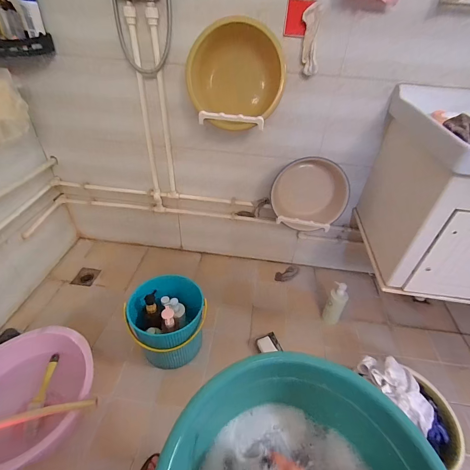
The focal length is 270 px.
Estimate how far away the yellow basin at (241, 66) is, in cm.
82.9
